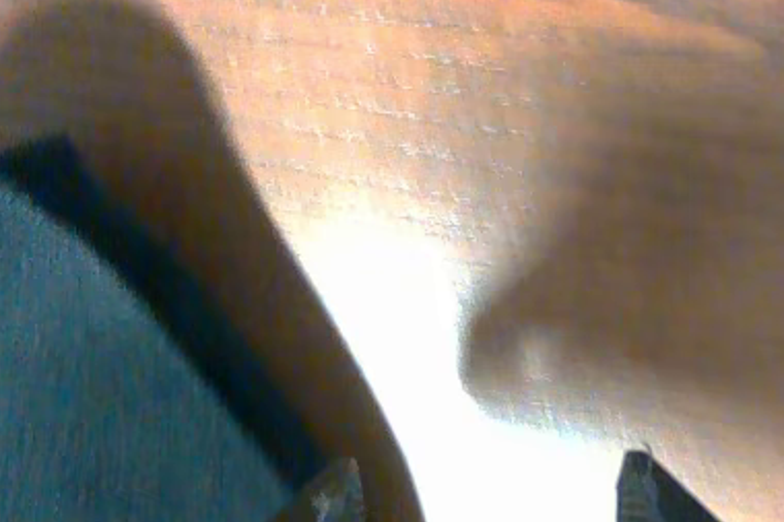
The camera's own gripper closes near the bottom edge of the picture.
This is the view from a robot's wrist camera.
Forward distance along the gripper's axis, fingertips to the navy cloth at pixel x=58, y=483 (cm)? 3.4 centimetres
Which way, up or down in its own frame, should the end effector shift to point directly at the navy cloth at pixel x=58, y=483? down
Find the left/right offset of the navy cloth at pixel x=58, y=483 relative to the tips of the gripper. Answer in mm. 89 millimetres to the left
